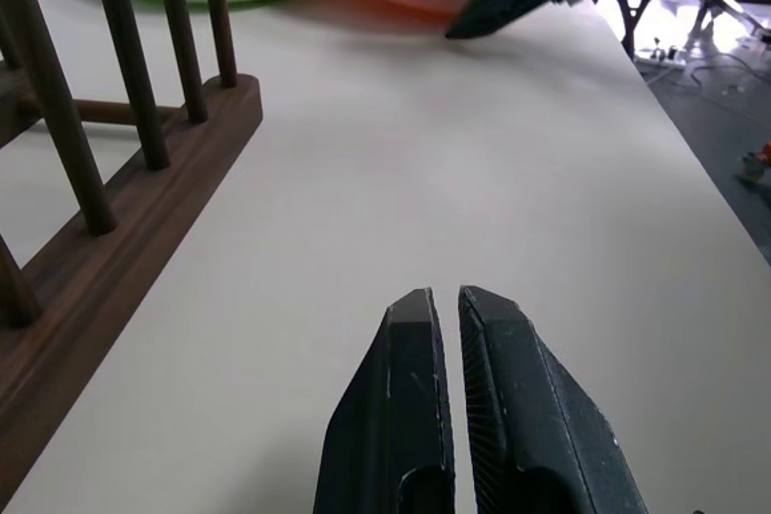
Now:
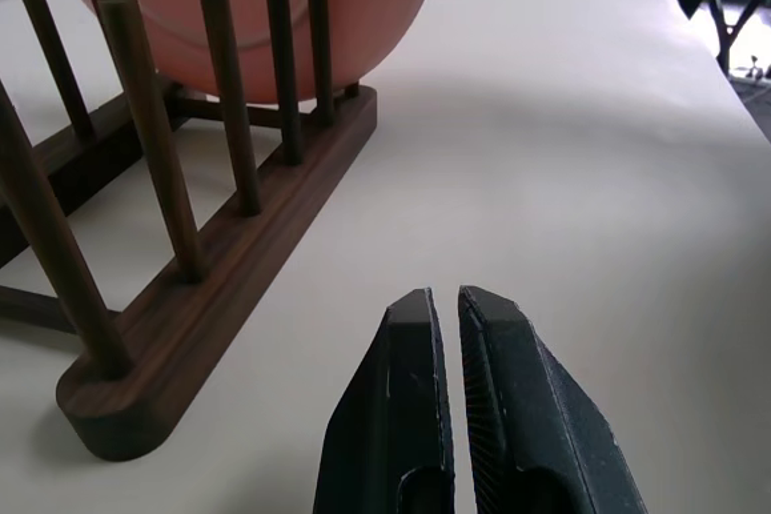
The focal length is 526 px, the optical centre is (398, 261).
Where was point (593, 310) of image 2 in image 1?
hidden
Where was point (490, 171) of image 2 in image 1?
[389, 164]
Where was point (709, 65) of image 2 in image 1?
[614, 45]
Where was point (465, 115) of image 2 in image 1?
[363, 102]
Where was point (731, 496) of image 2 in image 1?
out of view
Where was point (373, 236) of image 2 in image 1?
[254, 247]
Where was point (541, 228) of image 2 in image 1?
[444, 226]
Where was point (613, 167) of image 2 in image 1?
[520, 154]
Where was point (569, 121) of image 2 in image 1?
[474, 106]
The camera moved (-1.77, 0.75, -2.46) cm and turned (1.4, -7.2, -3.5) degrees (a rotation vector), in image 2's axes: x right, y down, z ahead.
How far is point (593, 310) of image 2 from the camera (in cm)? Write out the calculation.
Same point in image 1: hidden, so can't triangulate
Depth ~ 19.0 cm
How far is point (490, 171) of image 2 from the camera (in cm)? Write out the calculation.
Same point in image 1: (389, 164)
Lens distortion: small
Without the rotation = (389, 164) rotated by (-1.4, 7.2, 3.5) degrees = (461, 178)
Shift in x = 461 - 490 = -29 px
Pixels from centre = 461 - 398 = 63 px
Depth = (focal length * move right - pixels from centre * move ahead) / shift = (526 * (-1.77) - 63 * (-2.46)) / (-29) = (-931.02 - (-154.98)) / (-29) = -776.04 / (-29) = 26.8 cm
